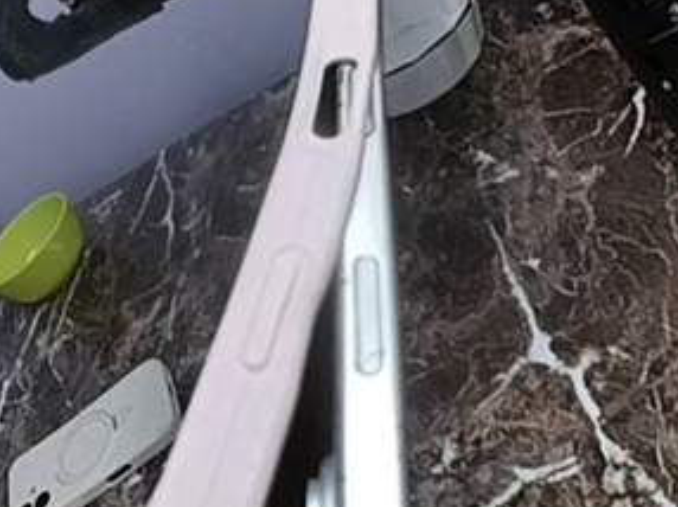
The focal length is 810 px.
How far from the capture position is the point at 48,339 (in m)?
0.672

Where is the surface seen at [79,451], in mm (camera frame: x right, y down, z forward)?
(-175, 135, 521)

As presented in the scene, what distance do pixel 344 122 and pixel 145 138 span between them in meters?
0.796

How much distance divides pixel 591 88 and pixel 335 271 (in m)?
0.435

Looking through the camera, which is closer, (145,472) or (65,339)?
(145,472)

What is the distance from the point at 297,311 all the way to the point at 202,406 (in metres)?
0.016

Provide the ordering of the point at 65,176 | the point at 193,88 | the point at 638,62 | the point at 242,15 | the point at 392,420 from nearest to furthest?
the point at 392,420
the point at 638,62
the point at 242,15
the point at 193,88
the point at 65,176

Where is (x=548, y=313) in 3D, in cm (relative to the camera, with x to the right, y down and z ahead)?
(10.5, 3.1, 40.0)

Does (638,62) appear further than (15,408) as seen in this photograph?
No

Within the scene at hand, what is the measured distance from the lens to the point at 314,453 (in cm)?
9.1

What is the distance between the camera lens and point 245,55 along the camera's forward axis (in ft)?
2.674

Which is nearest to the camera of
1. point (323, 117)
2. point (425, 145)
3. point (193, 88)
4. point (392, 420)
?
point (392, 420)

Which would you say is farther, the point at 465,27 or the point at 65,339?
the point at 65,339

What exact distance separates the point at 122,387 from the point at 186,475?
48.3 cm

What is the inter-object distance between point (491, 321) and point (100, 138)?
0.596 m

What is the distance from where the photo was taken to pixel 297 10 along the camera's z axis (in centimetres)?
78.4

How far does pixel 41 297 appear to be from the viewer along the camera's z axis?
2.326 feet

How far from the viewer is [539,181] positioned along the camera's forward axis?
1.524 ft

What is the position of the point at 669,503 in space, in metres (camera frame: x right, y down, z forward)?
(0.132, 0.102, 0.299)

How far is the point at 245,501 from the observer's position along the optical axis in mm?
79

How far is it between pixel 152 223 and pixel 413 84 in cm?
27.1

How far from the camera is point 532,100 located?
1.697 feet

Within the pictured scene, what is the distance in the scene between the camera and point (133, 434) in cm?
50.1
